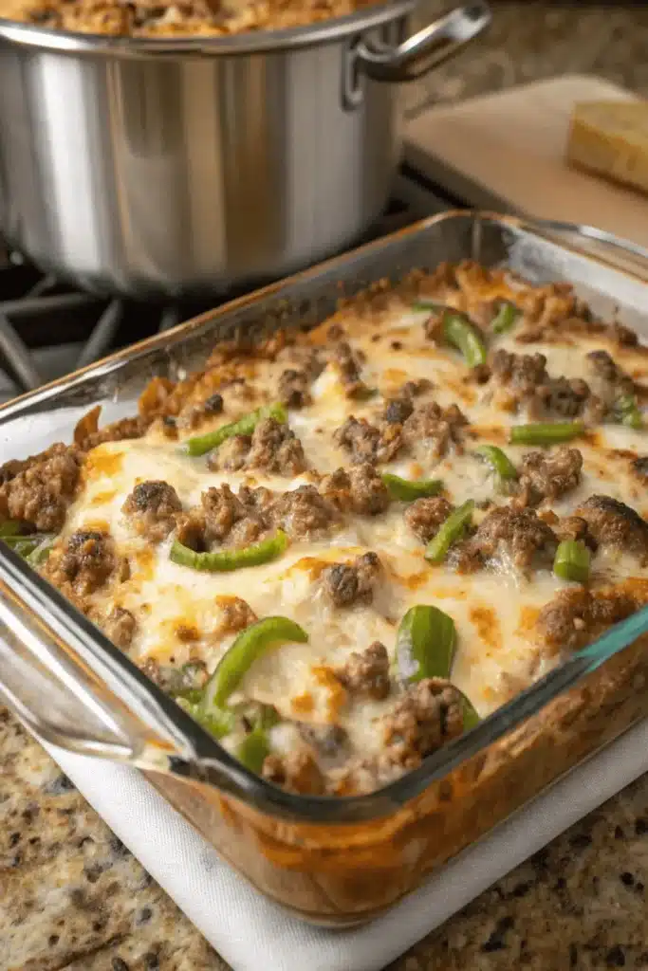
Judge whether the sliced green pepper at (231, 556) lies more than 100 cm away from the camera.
no
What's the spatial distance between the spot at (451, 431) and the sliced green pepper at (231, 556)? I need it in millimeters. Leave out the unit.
144
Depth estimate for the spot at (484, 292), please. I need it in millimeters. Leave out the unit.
1030
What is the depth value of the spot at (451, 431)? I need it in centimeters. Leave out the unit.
89.4
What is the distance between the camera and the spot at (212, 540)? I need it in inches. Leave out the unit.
33.0
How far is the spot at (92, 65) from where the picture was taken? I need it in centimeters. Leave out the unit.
91.1
